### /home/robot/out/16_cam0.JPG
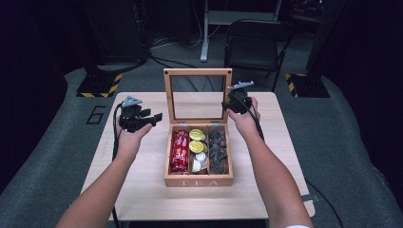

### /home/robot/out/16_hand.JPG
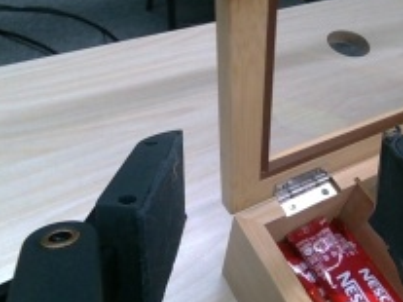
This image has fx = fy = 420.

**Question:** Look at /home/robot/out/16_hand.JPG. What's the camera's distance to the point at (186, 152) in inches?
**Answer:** 14 inches

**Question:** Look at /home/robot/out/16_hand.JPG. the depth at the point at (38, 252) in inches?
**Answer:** 3 inches

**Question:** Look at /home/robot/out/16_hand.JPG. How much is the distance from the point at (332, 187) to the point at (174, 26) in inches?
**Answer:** 40 inches

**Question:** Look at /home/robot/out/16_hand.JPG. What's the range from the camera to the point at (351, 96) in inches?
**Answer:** 9 inches

